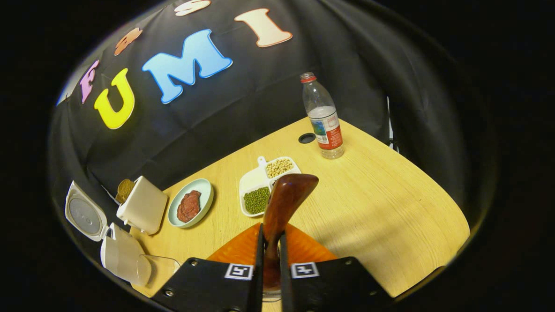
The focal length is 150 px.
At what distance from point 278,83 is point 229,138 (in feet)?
1.090

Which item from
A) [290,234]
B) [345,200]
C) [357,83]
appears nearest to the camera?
[290,234]

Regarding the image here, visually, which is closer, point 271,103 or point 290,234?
point 290,234

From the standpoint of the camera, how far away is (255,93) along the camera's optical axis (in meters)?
0.548

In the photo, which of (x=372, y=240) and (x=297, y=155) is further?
(x=297, y=155)

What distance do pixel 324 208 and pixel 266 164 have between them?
20.8 centimetres

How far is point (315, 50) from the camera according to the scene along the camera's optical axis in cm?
46.7

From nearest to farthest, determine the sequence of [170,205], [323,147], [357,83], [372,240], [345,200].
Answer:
[372,240]
[345,200]
[323,147]
[170,205]
[357,83]

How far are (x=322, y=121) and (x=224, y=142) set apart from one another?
0.477 meters

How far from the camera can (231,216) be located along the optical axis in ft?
1.010

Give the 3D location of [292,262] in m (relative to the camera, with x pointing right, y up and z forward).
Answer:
(0.010, -0.072, 0.069)

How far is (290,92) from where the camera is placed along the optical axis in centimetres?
56.9

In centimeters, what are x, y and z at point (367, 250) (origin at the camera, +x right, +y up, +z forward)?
(13.2, -15.2, 14.6)

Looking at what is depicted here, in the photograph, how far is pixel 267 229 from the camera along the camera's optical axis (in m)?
0.097

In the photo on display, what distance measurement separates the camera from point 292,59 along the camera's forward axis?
19.32 inches

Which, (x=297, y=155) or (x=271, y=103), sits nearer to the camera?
(x=297, y=155)

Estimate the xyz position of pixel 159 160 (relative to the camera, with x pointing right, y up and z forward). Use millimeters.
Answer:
(-589, -19, 588)

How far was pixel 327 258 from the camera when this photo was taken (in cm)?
7.0

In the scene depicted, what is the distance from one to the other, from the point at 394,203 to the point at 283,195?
8.91 inches

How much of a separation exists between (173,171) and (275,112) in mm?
602

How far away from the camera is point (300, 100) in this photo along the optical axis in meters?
0.595

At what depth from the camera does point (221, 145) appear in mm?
634

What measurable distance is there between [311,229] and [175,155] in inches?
26.59
